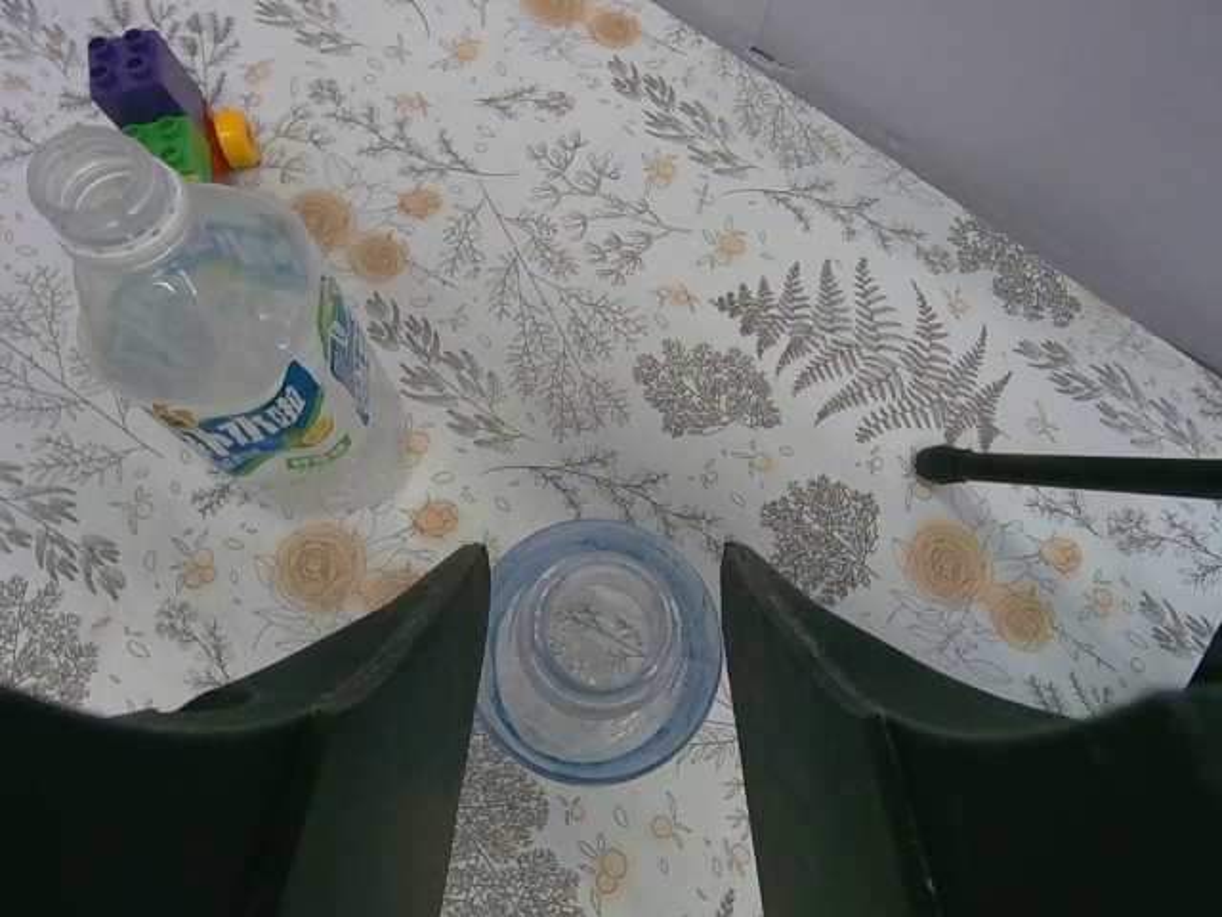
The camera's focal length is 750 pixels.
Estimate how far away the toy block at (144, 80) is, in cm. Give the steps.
Real size ≈ 4.7 cm
Endpoints: (90, 80), (193, 80)
Apparent size = 193 − 90 = 103 px
Depth = focal length × real size ÷ apparent size = 750 × 4.7 ÷ 103 = 34.2 cm
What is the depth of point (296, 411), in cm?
23.0
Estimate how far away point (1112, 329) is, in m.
0.396
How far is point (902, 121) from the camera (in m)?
0.417
